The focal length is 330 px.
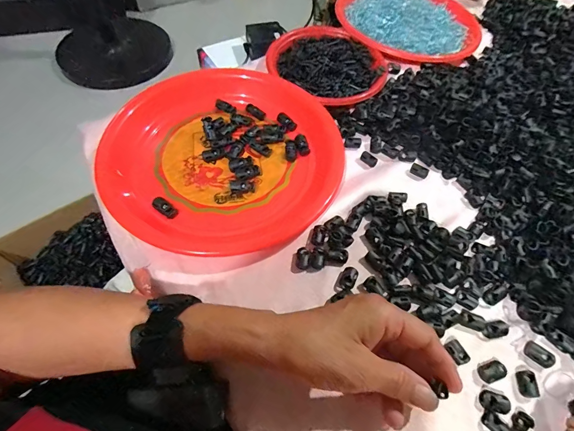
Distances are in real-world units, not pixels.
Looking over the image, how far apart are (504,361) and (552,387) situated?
0.126ft

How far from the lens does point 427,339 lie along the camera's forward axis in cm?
23.7

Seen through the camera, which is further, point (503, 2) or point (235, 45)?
point (235, 45)

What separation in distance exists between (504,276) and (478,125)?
0.174 m

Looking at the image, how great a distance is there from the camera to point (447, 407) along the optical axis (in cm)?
26.6

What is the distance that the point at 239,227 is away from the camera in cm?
33.8

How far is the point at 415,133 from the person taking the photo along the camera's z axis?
39.2cm

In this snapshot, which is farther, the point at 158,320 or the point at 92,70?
the point at 92,70

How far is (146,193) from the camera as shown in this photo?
1.124ft

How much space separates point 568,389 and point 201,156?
40.7cm

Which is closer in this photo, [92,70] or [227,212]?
[227,212]

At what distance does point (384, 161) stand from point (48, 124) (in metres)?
1.251

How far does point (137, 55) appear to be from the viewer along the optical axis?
1.256 meters

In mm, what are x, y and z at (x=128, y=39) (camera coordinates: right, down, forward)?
(-577, -639, 1209)

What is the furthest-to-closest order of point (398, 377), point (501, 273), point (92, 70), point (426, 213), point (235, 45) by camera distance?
1. point (92, 70)
2. point (235, 45)
3. point (426, 213)
4. point (501, 273)
5. point (398, 377)

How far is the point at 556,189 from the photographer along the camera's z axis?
0.350 m

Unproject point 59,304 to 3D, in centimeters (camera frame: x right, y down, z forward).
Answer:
(-15.9, 6.2, 23.2)

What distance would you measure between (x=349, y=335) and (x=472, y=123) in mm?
299

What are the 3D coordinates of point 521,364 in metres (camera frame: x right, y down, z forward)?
(0.202, 0.128, 0.287)

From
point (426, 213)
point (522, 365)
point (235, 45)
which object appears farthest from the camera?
point (235, 45)

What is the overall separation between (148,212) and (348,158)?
233mm

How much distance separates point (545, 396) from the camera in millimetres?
271

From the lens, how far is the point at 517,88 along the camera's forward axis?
1.399ft
